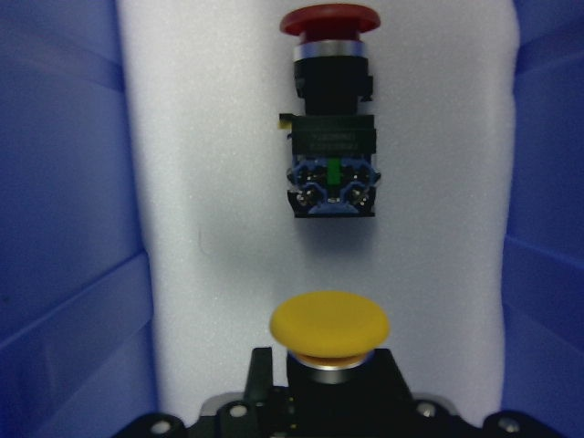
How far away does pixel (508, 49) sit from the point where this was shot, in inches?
7.1 inches.
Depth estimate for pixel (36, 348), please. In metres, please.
0.120 metres.
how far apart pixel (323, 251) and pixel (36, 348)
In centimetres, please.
12.1 centimetres.
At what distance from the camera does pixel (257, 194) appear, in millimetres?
196 millimetres.
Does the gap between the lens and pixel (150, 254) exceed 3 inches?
Yep.
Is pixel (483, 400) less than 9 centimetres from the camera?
Nope.
